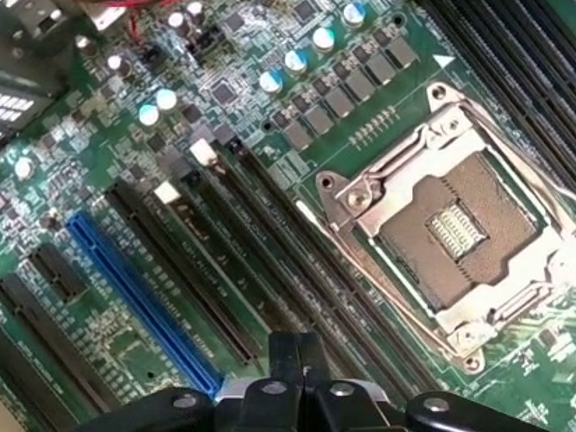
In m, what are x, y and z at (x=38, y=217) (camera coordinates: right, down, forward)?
(-0.104, 0.001, 0.223)

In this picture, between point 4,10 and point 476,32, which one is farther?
point 476,32

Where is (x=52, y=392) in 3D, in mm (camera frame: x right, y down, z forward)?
(-99, 74, 228)

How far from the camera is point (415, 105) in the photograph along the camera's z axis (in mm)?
221

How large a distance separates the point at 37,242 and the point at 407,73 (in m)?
0.17

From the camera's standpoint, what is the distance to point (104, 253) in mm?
214

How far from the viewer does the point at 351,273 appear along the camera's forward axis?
8.86 inches

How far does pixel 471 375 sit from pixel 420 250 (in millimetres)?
56

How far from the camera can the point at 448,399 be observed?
0.369ft

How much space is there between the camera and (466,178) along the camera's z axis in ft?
0.73

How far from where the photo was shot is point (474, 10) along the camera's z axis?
0.21 metres

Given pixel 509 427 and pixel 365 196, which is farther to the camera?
pixel 365 196

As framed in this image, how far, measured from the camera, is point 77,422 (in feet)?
0.75

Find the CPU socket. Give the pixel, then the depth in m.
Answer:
(462,222), 0.224 m

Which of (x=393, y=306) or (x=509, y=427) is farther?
(x=393, y=306)

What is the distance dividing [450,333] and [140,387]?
0.422 ft

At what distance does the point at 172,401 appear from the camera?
0.347ft

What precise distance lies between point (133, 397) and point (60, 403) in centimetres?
3.1
